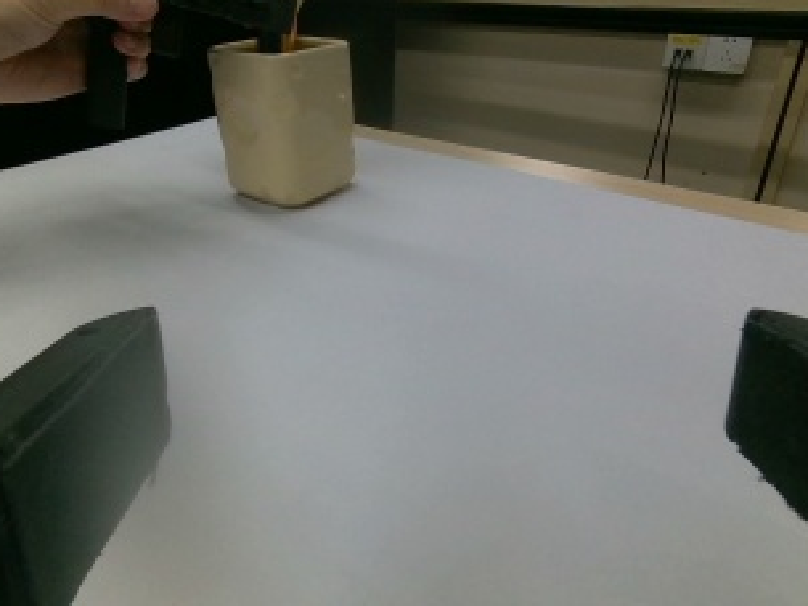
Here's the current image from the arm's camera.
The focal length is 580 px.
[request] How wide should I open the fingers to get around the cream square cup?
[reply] 9.6 centimeters
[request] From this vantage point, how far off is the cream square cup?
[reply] 37.9 centimeters
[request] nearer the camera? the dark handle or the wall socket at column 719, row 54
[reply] The dark handle
